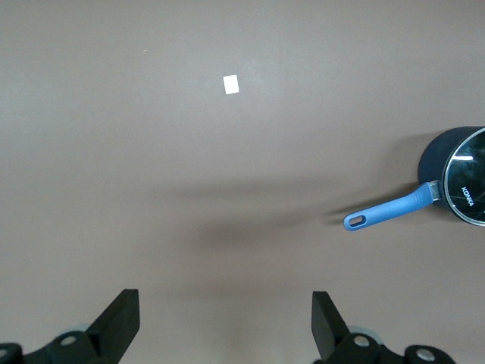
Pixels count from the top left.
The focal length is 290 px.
**Report the small white tag's offset above or below the gripper's aim line in the tool frame. [m] Number only. Use signs: + is up.**
0.21

**What is the depth gap between the gripper fingertips and the small white tag, along the approach direction only, in m? Number only.**
0.38

